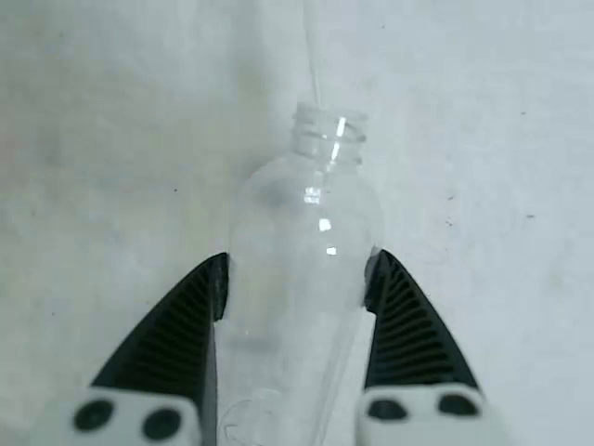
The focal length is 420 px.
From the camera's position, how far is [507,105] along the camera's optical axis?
149 mm

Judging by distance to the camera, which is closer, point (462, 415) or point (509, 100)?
point (462, 415)

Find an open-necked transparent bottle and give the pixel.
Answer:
(306, 203)

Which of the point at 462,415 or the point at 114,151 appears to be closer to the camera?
the point at 462,415

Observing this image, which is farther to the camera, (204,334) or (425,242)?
(425,242)

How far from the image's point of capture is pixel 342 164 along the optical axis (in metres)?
0.15

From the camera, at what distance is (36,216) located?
0.16m

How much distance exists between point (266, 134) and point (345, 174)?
31mm

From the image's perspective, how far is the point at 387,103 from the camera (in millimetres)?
147

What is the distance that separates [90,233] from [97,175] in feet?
0.08

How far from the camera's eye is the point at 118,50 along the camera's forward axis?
138 mm

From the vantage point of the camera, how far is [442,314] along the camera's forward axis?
6.91 inches

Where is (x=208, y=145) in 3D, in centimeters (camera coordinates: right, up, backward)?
(-2.9, 2.6, -14.9)

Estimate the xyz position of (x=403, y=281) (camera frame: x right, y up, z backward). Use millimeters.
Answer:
(32, -17, -119)

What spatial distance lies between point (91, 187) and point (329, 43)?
0.320ft

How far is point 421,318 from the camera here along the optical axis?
0.340 feet

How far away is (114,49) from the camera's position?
0.453ft

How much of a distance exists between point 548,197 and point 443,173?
43 millimetres
